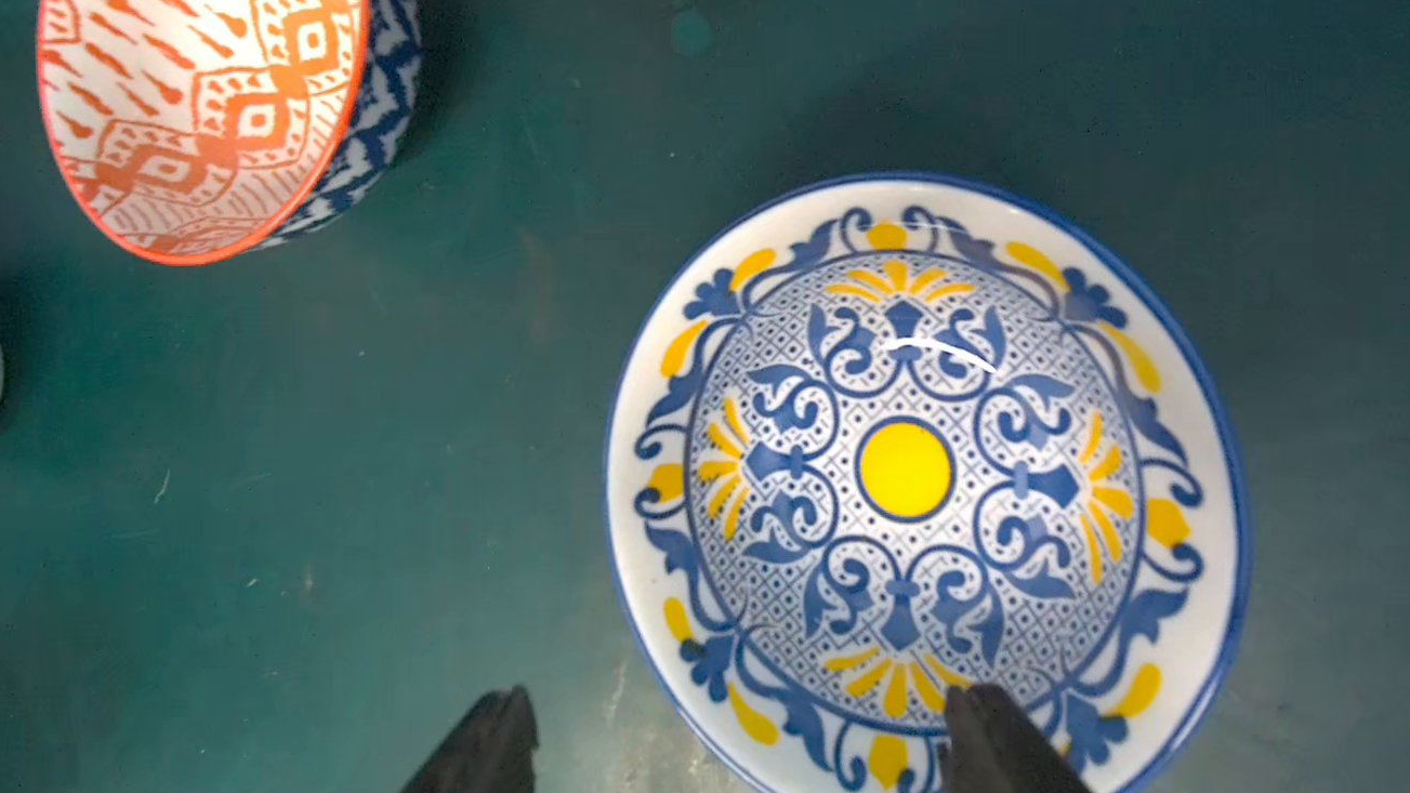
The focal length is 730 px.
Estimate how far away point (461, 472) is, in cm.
23.7
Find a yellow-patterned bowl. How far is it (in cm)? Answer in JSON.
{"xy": [904, 465], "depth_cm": 18.5}
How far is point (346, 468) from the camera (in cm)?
25.0
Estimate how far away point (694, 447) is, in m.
0.179
